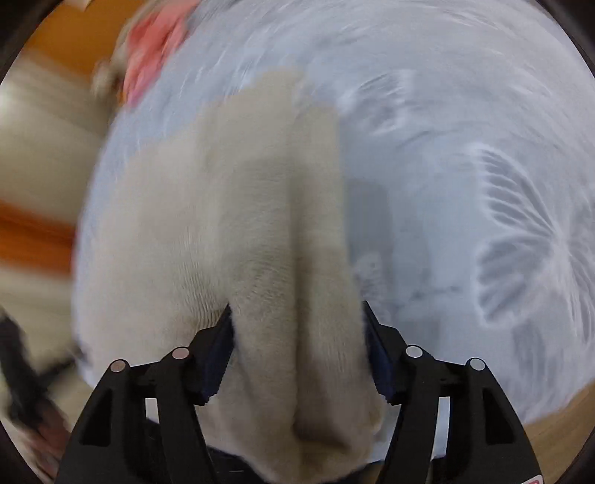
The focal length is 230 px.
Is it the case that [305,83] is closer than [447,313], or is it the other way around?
[447,313]

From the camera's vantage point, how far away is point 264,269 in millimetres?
110

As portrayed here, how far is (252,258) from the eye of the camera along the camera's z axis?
0.372 feet

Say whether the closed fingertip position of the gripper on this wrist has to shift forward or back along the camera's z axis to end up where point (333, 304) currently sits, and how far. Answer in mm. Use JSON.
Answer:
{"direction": "back", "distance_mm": 28}

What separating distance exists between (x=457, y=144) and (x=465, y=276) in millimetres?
87

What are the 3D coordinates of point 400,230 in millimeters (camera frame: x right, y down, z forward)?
(59, -11, 124)

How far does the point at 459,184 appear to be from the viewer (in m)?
0.11

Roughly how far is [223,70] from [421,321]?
42.8 centimetres

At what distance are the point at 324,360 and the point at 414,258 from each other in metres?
0.07

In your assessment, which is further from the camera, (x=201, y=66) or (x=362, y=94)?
(x=201, y=66)

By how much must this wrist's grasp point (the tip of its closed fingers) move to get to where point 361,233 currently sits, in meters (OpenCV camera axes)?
(0.036, -0.046, 0.005)

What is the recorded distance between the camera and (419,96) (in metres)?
0.13

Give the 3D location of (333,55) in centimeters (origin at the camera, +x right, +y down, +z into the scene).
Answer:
(3.8, -21.1, 18.1)

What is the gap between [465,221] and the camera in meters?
0.11

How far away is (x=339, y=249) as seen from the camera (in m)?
0.11

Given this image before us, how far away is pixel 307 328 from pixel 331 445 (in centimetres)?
6.6

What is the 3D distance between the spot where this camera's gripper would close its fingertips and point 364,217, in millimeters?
68

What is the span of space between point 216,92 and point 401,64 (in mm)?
254

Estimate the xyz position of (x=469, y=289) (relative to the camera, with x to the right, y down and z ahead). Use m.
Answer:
(0.093, 0.021, 0.099)

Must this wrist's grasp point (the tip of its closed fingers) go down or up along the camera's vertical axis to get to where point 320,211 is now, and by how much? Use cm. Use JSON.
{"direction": "up", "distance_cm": 5.7}

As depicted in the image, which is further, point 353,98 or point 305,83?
point 305,83

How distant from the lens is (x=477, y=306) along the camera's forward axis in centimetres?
9.5

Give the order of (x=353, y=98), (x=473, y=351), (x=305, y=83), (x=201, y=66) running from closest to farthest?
(x=473, y=351), (x=353, y=98), (x=305, y=83), (x=201, y=66)

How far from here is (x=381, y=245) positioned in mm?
128

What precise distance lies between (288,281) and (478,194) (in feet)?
0.40

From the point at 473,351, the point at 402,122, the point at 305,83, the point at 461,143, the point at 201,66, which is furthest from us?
the point at 201,66

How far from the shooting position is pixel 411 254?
4.66 inches
